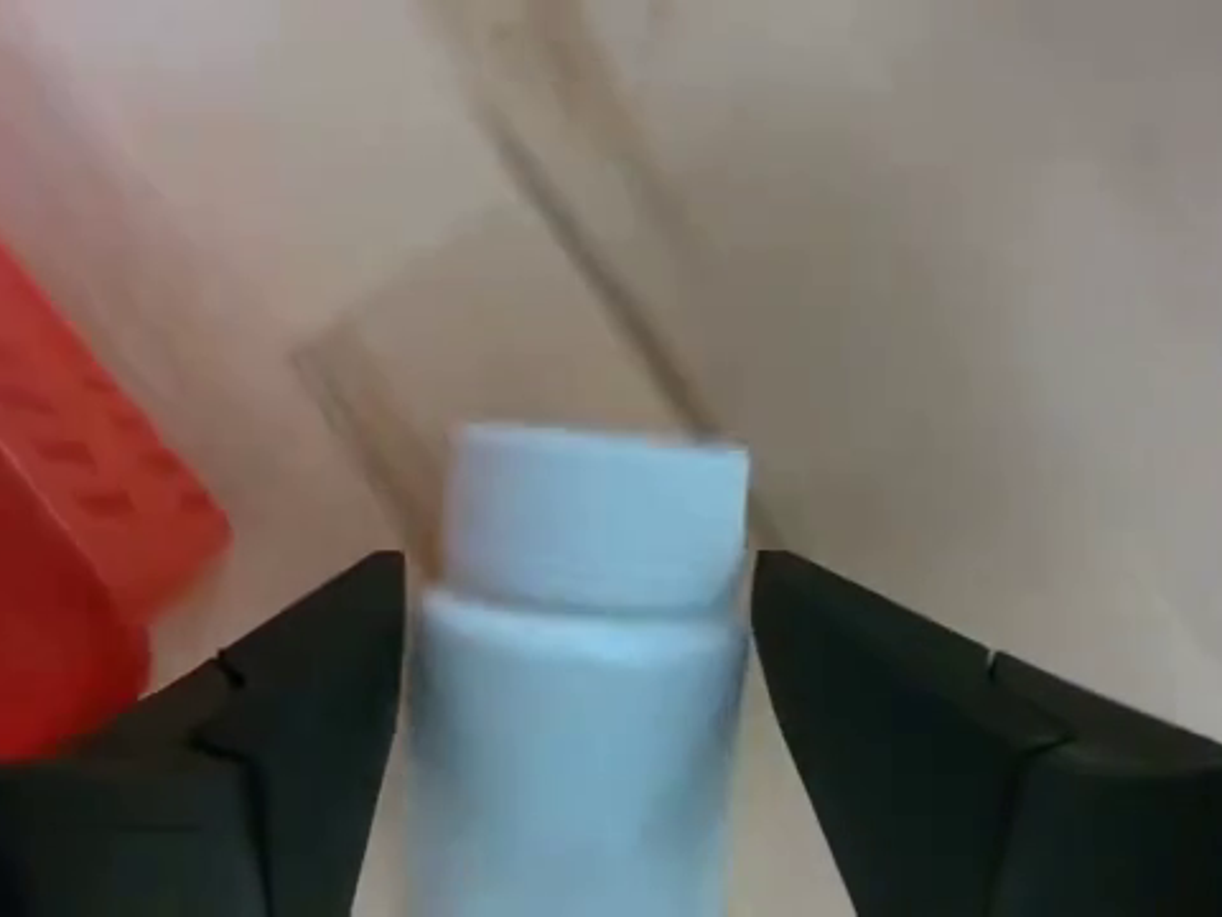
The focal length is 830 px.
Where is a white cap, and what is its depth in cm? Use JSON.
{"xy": [594, 518], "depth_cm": 9.6}
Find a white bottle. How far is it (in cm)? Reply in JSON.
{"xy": [579, 650], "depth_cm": 9.4}
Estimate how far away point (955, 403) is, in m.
0.116
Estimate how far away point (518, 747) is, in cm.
9.6
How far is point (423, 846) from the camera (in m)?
0.104
